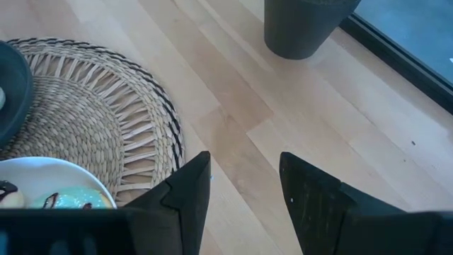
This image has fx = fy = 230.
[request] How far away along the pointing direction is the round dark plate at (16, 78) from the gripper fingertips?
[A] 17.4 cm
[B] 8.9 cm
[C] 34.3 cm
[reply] A
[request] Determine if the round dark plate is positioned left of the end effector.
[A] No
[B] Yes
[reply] B
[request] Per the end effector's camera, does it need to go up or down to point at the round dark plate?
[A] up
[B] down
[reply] A
